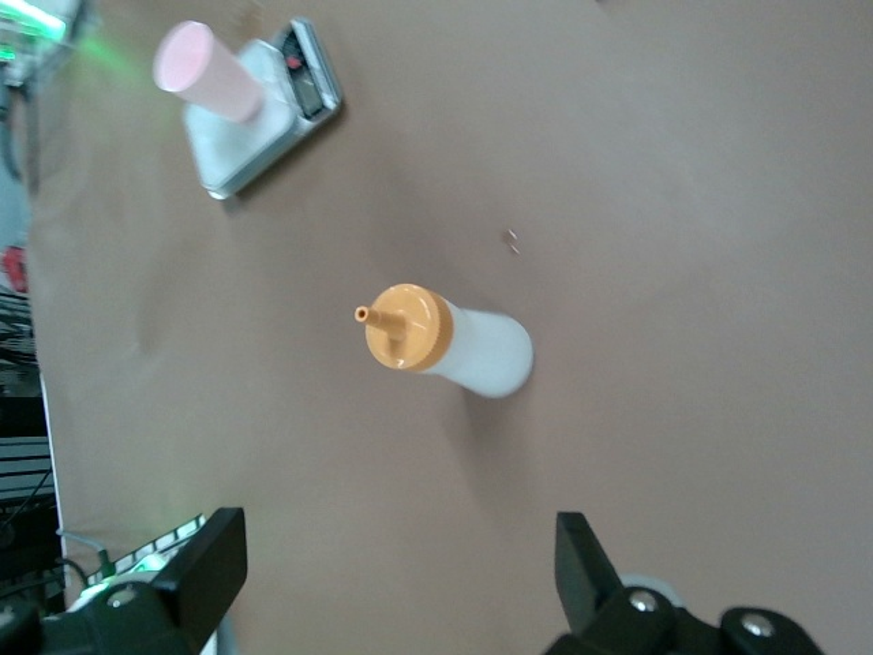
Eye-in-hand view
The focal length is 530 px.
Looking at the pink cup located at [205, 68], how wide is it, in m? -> Best guess: 0.067 m.
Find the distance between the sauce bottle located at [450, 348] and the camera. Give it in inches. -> Roughly 12.9 in from the viewpoint.
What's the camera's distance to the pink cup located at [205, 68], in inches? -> Looks like 20.6 in.
